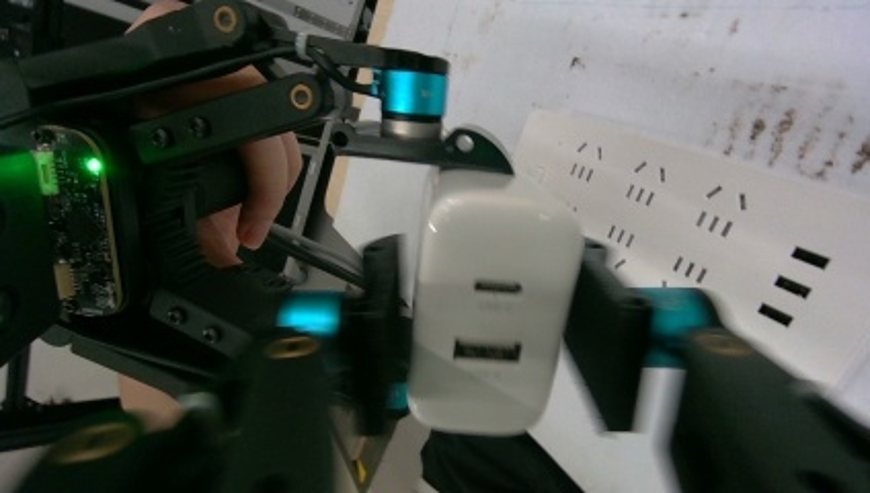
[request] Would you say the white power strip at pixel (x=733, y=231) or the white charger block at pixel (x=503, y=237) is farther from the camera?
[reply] The white power strip.
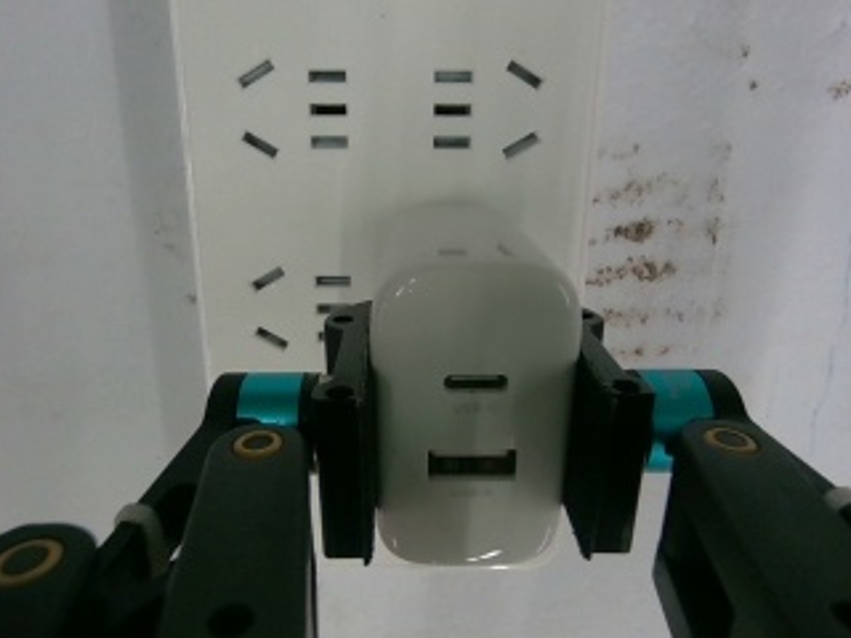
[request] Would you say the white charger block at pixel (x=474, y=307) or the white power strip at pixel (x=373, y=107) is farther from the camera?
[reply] The white power strip.
